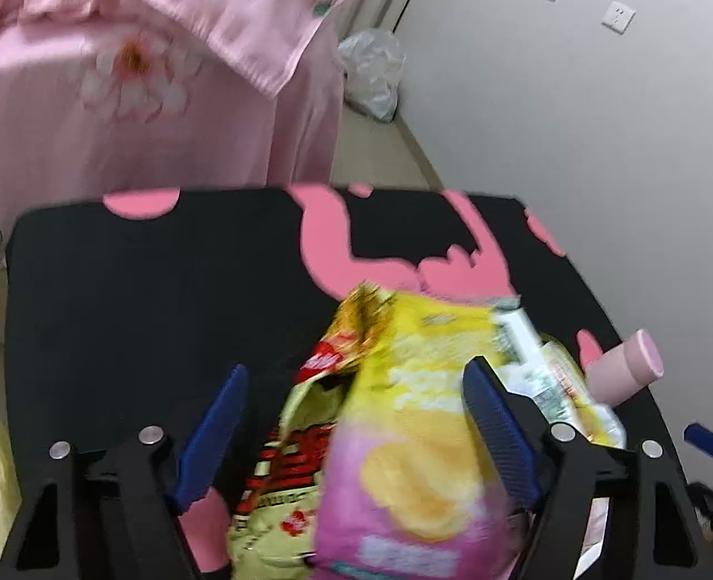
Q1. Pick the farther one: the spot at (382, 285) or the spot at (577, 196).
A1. The spot at (577, 196)

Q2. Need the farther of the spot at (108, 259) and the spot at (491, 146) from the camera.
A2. The spot at (491, 146)

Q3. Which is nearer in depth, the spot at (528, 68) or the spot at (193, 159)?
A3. The spot at (193, 159)

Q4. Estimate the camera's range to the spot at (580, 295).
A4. 0.355 m

